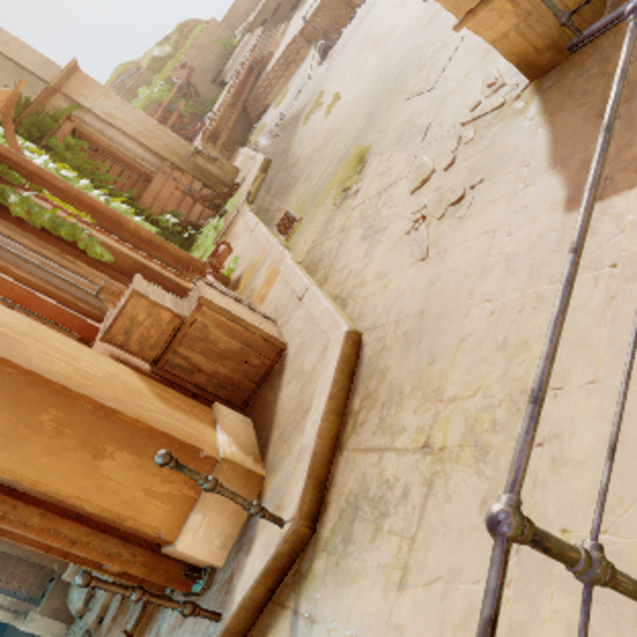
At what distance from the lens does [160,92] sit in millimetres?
23985

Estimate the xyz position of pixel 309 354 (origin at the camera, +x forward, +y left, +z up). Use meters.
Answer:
(5.99, 0.05, -0.30)

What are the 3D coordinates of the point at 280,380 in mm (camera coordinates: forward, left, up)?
(6272, 315, -562)

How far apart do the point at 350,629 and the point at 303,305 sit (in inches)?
144

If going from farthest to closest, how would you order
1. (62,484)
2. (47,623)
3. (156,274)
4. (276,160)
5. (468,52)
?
(276,160) → (156,274) → (47,623) → (468,52) → (62,484)

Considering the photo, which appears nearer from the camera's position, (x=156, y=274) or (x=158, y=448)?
(x=158, y=448)

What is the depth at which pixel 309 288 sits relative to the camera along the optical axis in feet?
22.7

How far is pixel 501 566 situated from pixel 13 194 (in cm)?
934

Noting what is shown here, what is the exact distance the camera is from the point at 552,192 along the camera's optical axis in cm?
414

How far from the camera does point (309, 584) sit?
4.34 metres

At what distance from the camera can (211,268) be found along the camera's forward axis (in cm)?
1019

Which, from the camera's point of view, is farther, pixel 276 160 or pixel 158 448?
pixel 276 160

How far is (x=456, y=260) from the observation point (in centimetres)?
482

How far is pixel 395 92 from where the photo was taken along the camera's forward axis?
885 cm

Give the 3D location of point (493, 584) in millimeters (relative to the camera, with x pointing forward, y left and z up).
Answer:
(1626, -441, -656)

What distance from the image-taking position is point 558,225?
3.89 metres

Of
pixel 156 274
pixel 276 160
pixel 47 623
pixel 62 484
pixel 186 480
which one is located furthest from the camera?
pixel 276 160

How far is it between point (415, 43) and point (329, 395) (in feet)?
21.0

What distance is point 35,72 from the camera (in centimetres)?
1536

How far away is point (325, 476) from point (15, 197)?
6.82 metres

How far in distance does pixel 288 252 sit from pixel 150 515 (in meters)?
4.54

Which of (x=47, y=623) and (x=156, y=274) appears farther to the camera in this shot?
(x=156, y=274)

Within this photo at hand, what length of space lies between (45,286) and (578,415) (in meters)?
6.26
